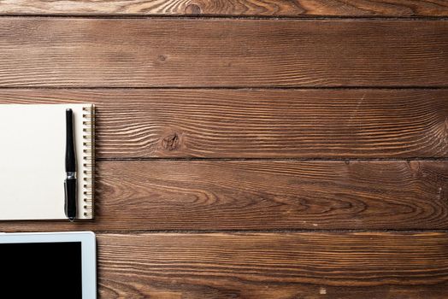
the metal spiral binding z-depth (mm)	920
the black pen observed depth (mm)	911
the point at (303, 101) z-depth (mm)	939
